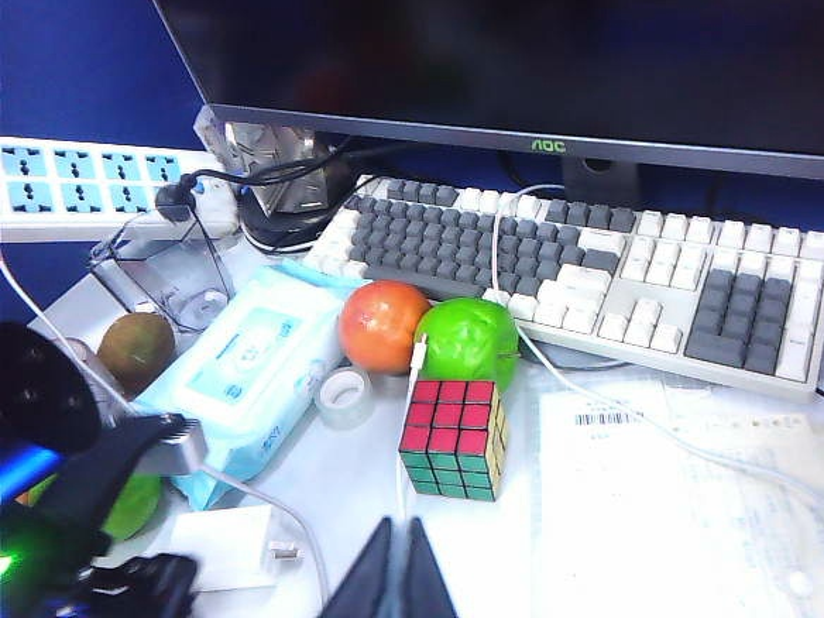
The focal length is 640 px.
**If a printer prints this photo starting from its bottom edge, which of the monitor @ x=697, y=54 or the green apple @ x=471, y=335 gets printed first?
A) the monitor B) the green apple**
B)

**Looking at a see-through print of this image from the printed side, is the green apple @ x=471, y=335 to the left or right of the monitor @ x=697, y=54?
A) right B) left**
B)

**In standard image pixel coordinates, would the check x(the monitor @ x=697, y=54) > x(the green apple @ x=471, y=335) pass?
A) yes B) no**
A)

